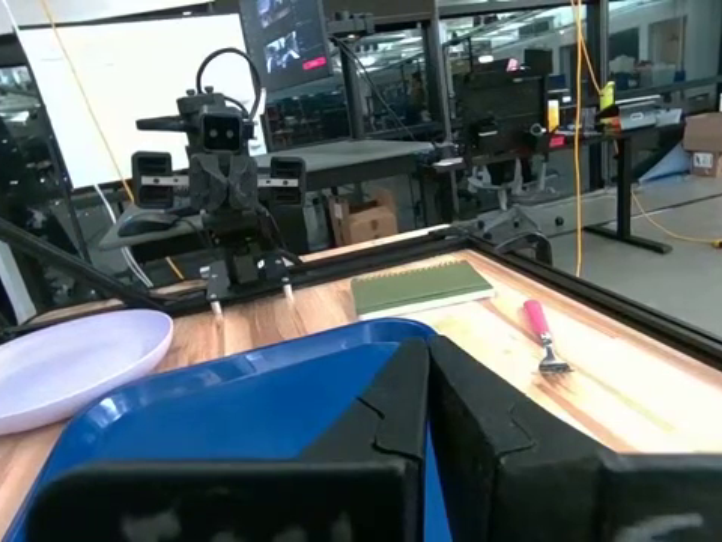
### How far away does the spot at pixel column 700, row 341 sit from the point where this was shot (cm)? Just the number.
41.8

### From the camera's viewpoint, is the spot at pixel column 372, row 419 closer in than the spot at pixel column 324, row 390? Yes or no?
yes

### So how far away from us is the spot at pixel column 691, row 115 in this picture (cm)? Just the number.
427.9

### depth of the spot at pixel column 646, row 231
Measure in cm. Just the number.
306.2

### Estimate depth: the spot at pixel column 274, row 119. Measure in cm. Just the number.
337.5

### the depth at the spot at pixel column 248, row 440 (cm)? Just the number.
41.5

